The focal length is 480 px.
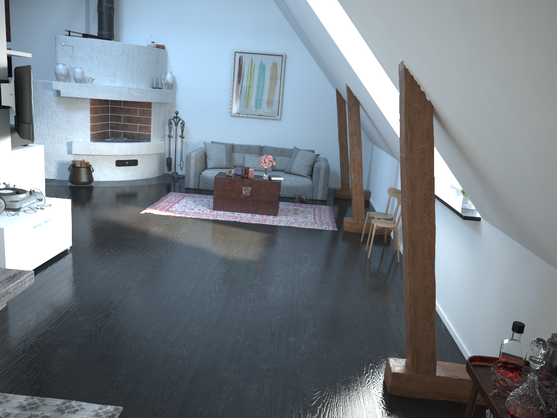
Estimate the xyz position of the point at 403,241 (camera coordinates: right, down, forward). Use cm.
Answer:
(71, 18, 273)

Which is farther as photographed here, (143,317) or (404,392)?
(143,317)

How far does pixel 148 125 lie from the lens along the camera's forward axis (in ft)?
28.7

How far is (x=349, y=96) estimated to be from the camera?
593 centimetres

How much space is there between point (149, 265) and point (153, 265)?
35 millimetres

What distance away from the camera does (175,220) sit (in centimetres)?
615

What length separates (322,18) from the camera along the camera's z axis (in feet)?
14.4

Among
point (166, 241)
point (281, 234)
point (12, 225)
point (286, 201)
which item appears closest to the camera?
point (12, 225)

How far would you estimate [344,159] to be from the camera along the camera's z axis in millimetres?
8317

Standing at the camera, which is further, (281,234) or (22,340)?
(281,234)

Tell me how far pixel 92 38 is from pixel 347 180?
4.81 meters

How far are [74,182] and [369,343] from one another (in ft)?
19.7

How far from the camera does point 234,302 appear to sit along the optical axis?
3.88 metres

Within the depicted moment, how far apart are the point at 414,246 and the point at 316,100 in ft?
22.2

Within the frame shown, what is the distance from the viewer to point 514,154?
177 centimetres

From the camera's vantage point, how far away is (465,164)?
104 inches

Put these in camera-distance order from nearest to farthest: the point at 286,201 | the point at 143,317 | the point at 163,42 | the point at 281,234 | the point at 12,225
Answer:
the point at 143,317 < the point at 12,225 < the point at 281,234 < the point at 286,201 < the point at 163,42

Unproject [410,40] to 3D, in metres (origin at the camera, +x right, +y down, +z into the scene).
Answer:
(0.56, -0.72, 2.06)

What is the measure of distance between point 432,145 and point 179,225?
406 centimetres

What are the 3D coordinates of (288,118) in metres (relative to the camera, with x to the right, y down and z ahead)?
(0.19, -1.71, 9.10)

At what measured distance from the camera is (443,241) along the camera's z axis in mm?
4073

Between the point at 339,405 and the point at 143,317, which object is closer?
the point at 339,405

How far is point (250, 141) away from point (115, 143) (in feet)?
8.13
